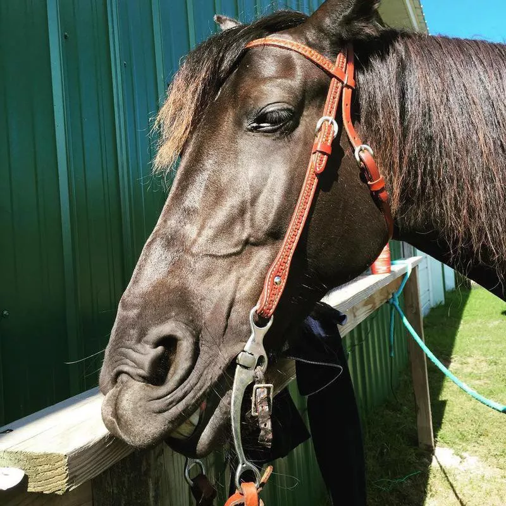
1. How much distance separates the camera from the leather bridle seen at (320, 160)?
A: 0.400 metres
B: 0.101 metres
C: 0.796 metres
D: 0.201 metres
C
